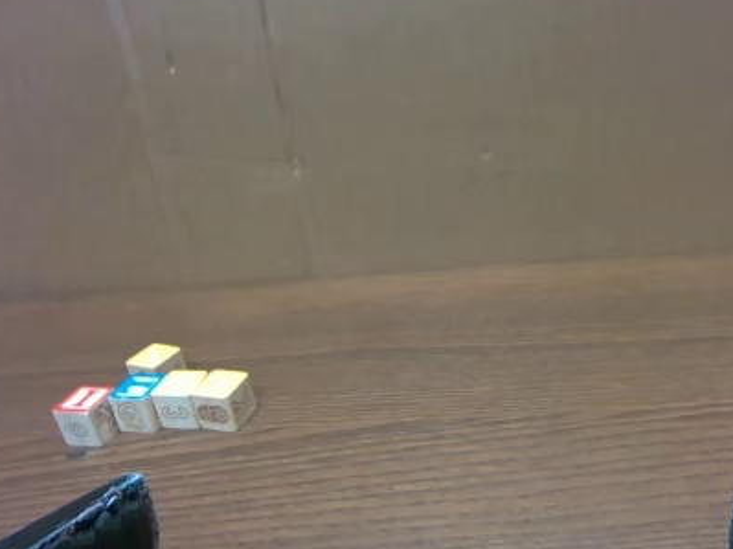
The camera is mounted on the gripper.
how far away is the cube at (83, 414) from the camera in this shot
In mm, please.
About 405 millimeters
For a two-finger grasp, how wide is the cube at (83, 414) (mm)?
About 38 millimeters
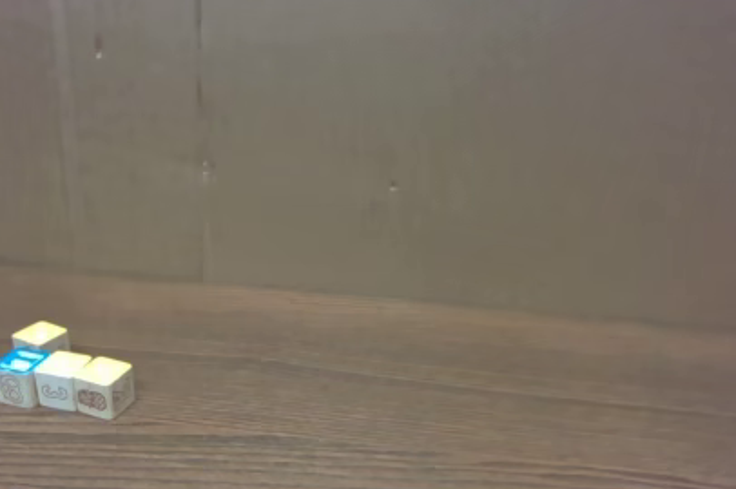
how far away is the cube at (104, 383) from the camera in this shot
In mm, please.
About 404 millimeters
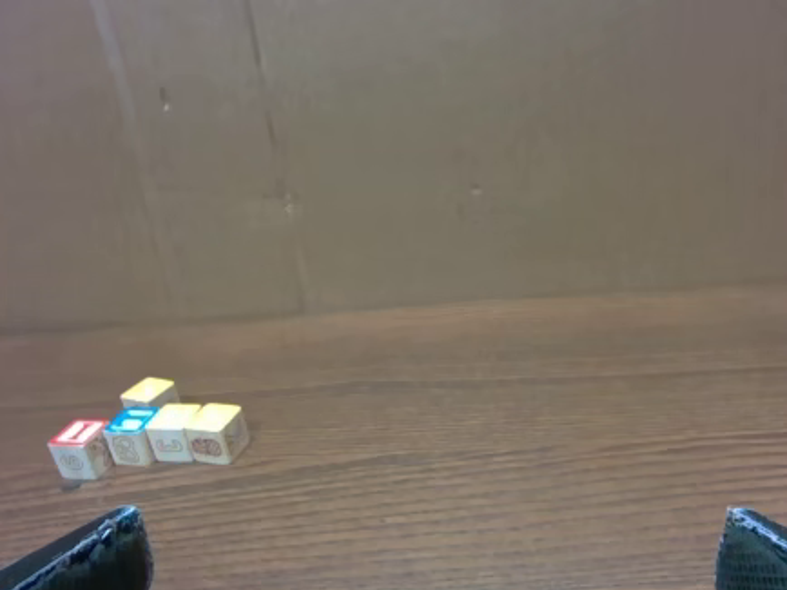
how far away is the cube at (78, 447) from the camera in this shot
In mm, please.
About 405 millimeters
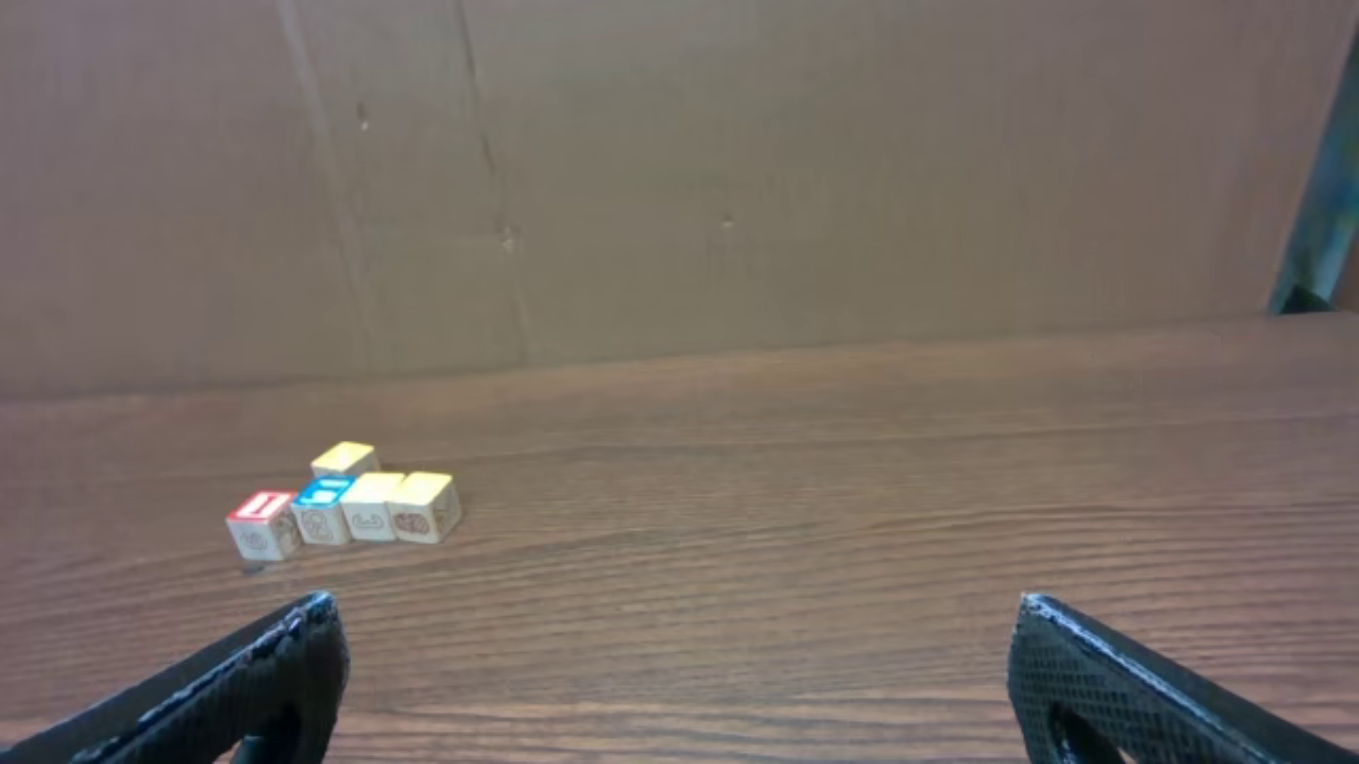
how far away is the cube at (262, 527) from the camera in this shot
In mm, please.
About 406 millimeters
